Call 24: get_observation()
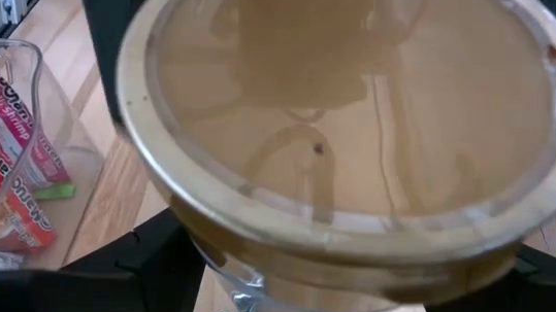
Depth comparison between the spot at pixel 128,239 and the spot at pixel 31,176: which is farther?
the spot at pixel 31,176

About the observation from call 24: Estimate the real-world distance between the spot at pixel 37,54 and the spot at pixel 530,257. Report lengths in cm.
25.9 centimeters

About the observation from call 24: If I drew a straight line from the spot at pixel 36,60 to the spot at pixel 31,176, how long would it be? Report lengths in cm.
9.0 centimeters

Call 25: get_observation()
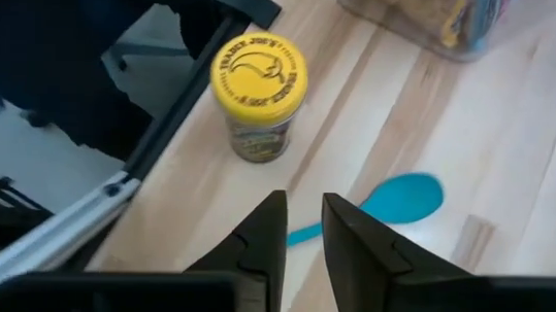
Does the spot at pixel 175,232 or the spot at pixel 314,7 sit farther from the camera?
the spot at pixel 314,7

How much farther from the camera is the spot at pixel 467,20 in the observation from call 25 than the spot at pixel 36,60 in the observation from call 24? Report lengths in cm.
5.6 centimeters

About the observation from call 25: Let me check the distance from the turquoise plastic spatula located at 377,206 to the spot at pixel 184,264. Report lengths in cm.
15.0 centimeters

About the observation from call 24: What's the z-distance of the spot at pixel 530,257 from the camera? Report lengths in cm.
6.5 centimeters

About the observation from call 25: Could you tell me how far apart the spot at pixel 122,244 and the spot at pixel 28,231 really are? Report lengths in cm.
14.3 centimeters

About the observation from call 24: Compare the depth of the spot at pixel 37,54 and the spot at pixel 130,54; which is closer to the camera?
the spot at pixel 130,54

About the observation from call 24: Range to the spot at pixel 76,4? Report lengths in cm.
42.6 centimeters

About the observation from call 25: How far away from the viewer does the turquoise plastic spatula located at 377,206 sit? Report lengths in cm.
25.4 centimeters

